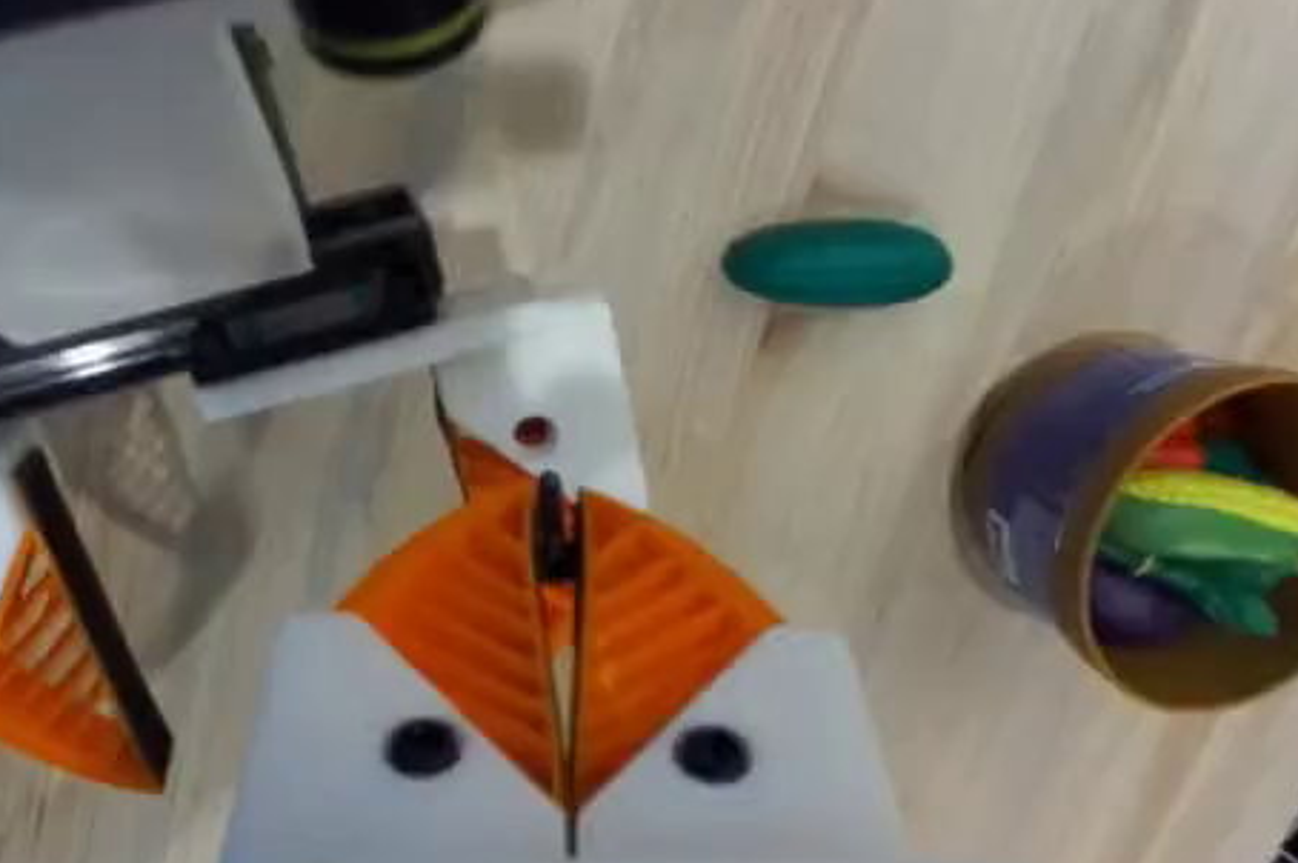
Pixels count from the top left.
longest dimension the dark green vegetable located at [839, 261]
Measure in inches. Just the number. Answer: 3.6
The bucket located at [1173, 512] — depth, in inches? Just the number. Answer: 15.3
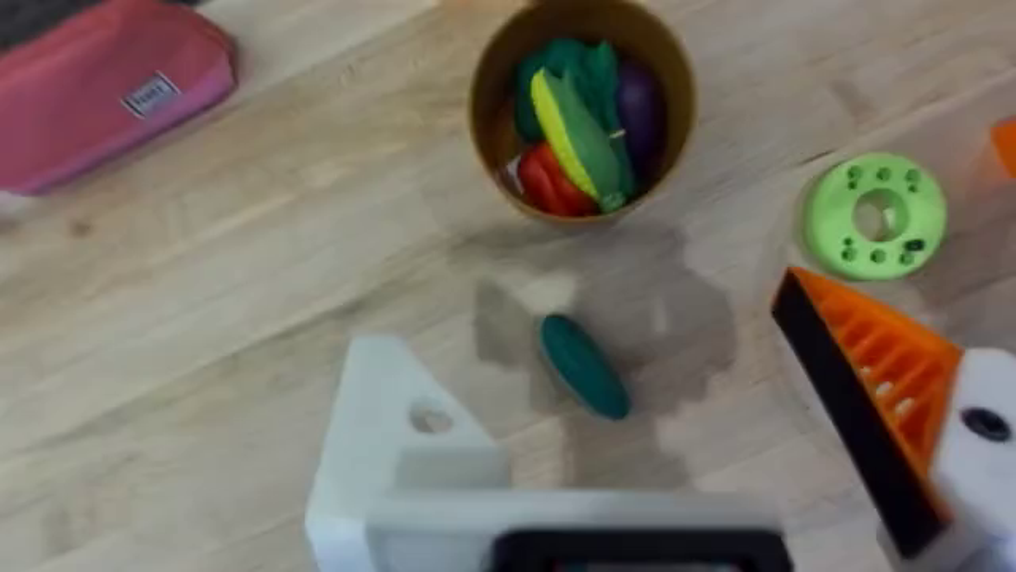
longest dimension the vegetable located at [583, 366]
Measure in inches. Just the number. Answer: 3.5
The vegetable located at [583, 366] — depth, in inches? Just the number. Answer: 16.2
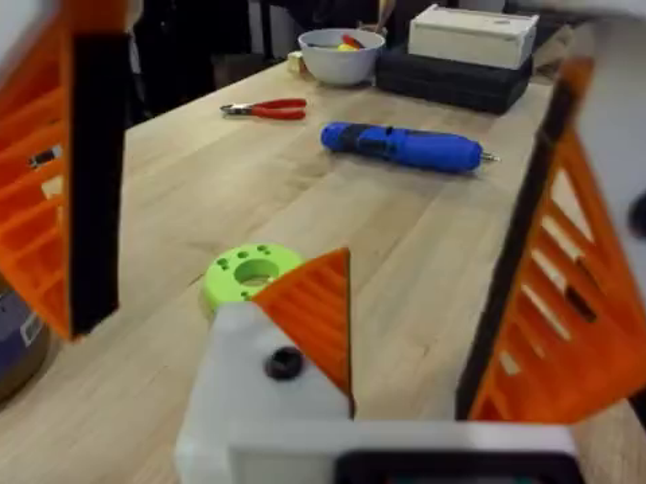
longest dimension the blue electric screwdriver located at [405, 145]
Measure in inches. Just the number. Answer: 8.3
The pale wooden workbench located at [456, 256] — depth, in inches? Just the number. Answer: 18.8
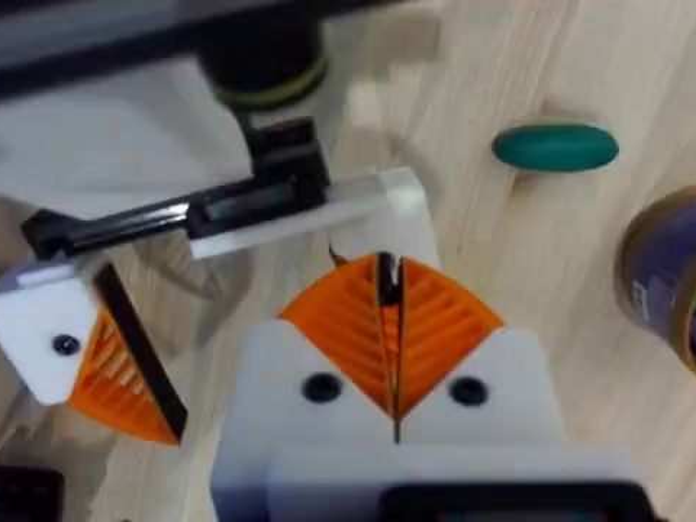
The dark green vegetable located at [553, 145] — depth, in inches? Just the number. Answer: 14.5
